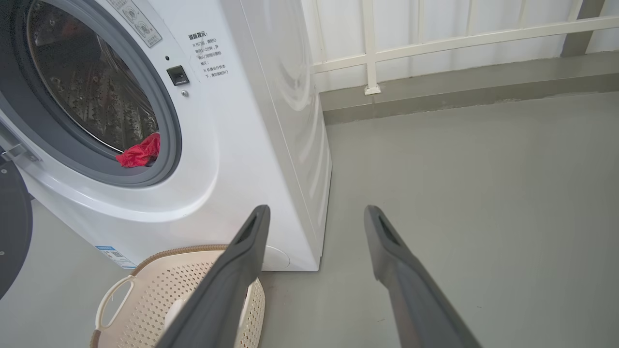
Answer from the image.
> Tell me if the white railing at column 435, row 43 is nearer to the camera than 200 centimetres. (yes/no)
Yes.
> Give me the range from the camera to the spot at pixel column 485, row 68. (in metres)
0.917
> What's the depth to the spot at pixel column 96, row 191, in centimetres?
45.5
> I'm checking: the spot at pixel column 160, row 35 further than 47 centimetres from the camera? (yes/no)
No.
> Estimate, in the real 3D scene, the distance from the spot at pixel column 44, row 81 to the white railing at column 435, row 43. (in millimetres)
1134
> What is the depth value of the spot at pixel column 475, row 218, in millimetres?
516
